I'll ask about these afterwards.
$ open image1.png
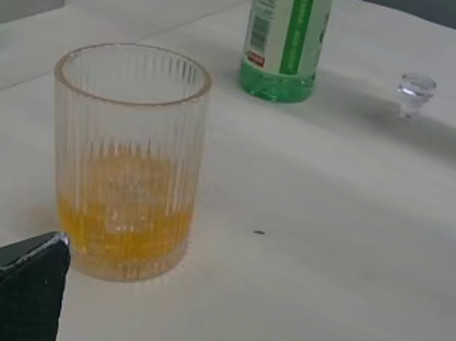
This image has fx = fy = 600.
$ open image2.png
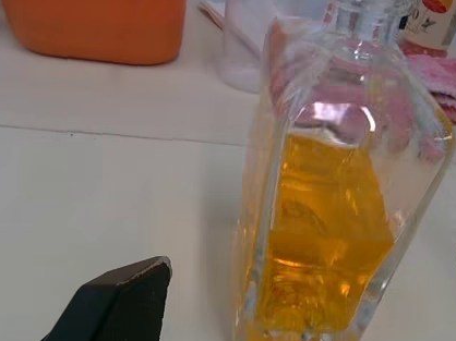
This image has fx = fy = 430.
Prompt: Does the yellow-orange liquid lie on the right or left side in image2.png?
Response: Right

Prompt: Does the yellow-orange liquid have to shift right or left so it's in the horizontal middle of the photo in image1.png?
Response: Right

